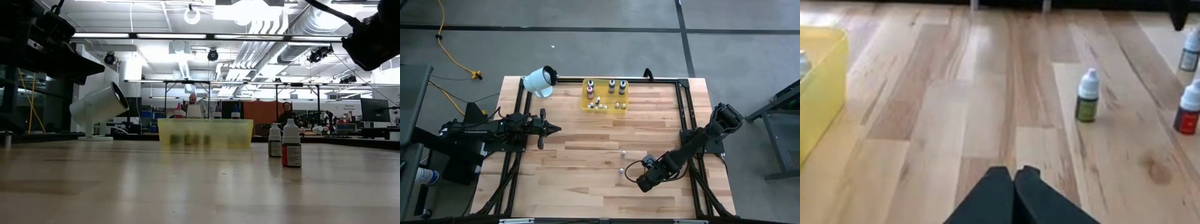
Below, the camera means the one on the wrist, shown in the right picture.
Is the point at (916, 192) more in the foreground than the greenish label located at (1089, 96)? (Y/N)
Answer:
Y
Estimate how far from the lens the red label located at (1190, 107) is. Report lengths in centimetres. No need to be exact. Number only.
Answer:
41
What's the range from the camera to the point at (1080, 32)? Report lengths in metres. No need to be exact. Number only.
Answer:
0.65
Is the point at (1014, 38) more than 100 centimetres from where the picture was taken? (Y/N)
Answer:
N
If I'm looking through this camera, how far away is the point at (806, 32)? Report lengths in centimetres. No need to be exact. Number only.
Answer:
43
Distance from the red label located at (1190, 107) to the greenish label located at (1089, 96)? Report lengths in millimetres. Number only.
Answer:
85
